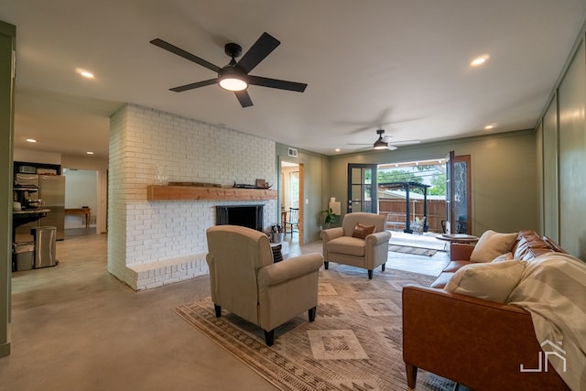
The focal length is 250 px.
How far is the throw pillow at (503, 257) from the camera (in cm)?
218.4
